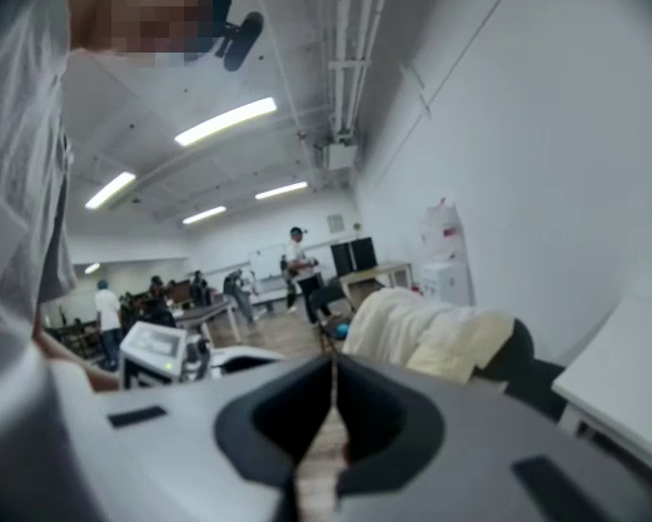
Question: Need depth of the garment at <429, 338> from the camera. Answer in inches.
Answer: about 8.2 inches

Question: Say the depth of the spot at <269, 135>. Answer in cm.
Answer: about 288.4 centimeters

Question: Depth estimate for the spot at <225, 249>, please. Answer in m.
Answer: about 5.335 meters

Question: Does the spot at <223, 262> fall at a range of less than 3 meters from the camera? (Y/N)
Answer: N

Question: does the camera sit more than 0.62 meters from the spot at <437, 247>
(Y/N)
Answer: Y

